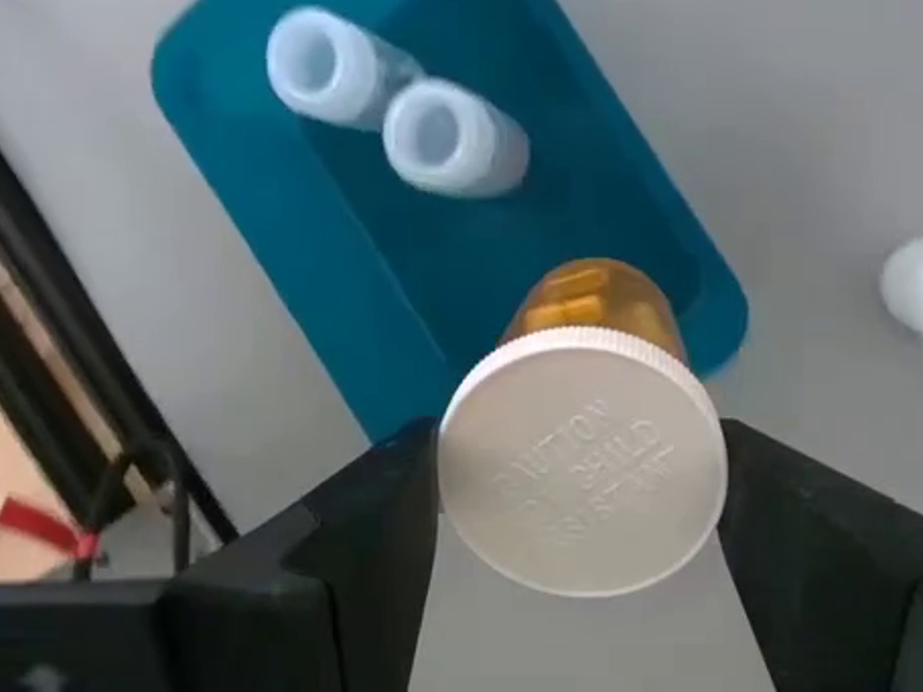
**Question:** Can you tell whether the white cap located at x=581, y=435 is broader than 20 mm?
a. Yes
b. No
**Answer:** a.

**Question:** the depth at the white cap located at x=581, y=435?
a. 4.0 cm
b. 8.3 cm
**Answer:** b.

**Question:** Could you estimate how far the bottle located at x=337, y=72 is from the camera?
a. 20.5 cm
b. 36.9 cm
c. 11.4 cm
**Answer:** a.

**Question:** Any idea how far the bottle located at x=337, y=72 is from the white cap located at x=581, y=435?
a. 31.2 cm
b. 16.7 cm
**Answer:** b.

